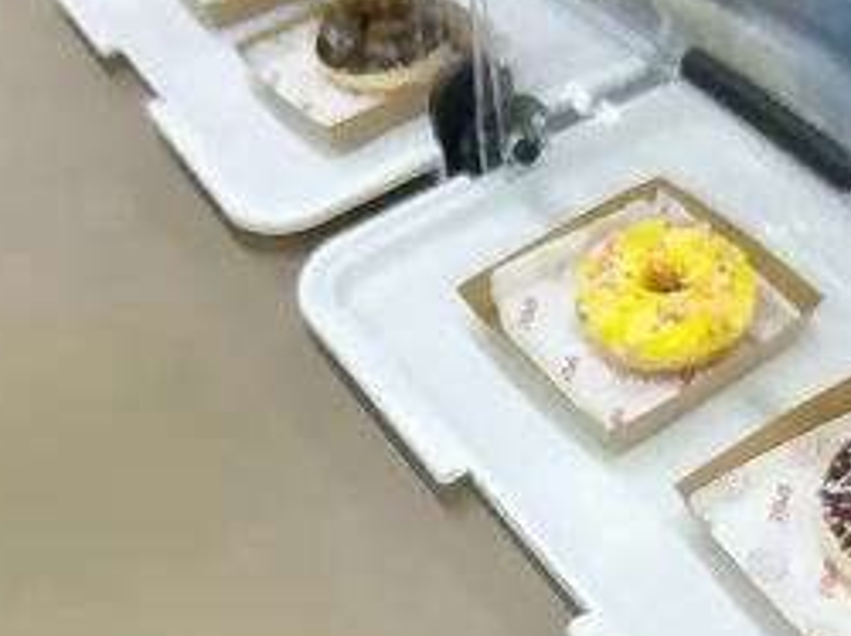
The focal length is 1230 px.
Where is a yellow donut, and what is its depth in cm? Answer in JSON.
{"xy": [665, 287], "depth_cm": 64.1}
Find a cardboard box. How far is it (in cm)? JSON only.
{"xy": [753, 498], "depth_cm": 56.7}
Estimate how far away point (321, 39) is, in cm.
79.8
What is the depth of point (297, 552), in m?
0.59
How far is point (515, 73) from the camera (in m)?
0.77
